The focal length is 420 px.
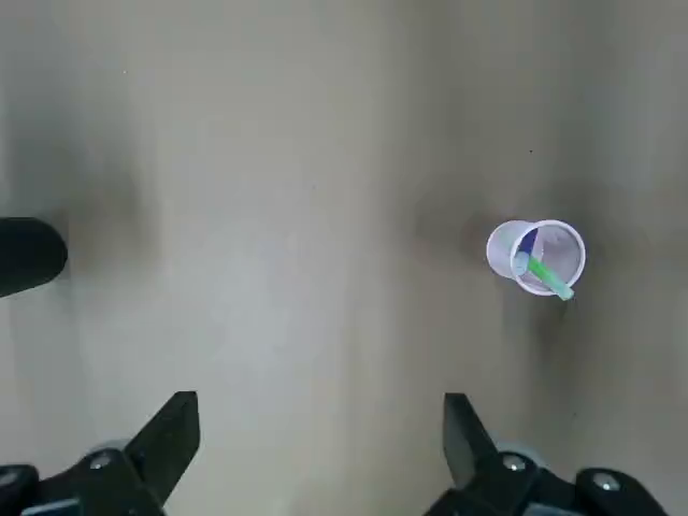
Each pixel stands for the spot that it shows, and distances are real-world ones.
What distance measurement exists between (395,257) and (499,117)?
0.24 meters

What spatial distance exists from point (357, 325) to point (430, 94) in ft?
1.09

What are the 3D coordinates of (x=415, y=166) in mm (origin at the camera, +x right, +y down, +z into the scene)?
(95, -133, 569)

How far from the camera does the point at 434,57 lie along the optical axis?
549 millimetres

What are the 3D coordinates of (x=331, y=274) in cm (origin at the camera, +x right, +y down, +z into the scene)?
(-2.0, 1.5, 58.8)

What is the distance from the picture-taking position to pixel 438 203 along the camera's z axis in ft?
1.89

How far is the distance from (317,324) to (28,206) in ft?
1.41

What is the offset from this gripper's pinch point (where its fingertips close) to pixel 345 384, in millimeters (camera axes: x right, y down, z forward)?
(8, 126, 455)

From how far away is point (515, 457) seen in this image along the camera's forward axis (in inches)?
3.73

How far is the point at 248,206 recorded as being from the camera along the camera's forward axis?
572 mm

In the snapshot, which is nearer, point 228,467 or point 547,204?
point 547,204

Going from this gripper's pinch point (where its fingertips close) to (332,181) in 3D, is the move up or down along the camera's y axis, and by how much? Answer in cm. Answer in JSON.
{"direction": "up", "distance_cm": 16.4}

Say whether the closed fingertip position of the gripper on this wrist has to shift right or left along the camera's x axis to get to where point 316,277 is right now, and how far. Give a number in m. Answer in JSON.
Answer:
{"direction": "left", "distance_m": 0.033}

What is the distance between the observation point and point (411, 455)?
629mm

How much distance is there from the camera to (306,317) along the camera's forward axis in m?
0.60

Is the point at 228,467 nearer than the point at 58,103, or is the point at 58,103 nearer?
the point at 58,103

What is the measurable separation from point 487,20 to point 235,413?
0.65 meters

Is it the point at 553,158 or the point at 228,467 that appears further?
the point at 228,467

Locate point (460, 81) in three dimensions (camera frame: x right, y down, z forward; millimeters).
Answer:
(153, -244, 554)

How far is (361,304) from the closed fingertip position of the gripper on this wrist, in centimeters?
44.0

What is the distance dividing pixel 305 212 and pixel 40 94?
1.254 feet

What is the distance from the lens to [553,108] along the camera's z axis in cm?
56.1

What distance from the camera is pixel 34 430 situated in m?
0.61

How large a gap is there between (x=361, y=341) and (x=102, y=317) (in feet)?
1.22

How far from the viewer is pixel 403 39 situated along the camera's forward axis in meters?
0.55
